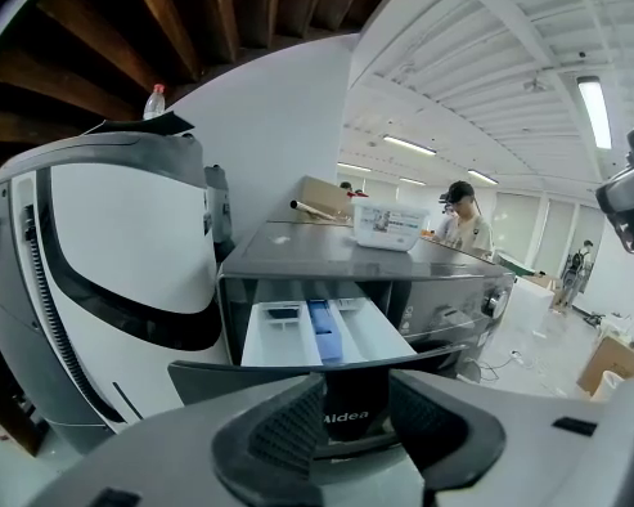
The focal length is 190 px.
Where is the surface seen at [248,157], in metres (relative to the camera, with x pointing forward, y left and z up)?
(1.388, 0.520, 0.714)

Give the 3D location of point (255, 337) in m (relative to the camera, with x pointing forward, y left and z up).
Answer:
(0.183, 0.064, -0.083)

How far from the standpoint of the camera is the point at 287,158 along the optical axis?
1481 millimetres

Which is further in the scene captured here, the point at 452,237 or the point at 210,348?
the point at 452,237

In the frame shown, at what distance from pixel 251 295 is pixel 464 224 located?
1.476m

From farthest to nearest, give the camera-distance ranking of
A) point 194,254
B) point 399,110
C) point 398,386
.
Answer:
point 399,110, point 194,254, point 398,386

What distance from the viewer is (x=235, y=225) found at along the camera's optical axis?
1.489 m

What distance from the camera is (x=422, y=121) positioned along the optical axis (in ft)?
8.474

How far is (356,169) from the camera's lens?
471.6 cm

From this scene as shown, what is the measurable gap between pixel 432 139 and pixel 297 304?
4304mm

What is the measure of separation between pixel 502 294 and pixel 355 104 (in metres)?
3.400

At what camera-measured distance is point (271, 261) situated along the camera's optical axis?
25.9 centimetres

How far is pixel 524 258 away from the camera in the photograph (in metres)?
3.292

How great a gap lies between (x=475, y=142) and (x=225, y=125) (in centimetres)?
385.5

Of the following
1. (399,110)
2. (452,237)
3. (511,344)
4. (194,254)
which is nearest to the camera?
(194,254)

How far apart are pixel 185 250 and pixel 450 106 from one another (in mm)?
3324

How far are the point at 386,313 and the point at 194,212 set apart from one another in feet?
1.519

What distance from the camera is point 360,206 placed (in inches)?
14.80

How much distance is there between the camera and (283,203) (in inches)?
61.86

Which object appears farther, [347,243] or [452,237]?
[452,237]

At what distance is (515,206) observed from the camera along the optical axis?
3518 millimetres

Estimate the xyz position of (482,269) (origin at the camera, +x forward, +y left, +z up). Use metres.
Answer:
(0.299, -0.327, -0.026)
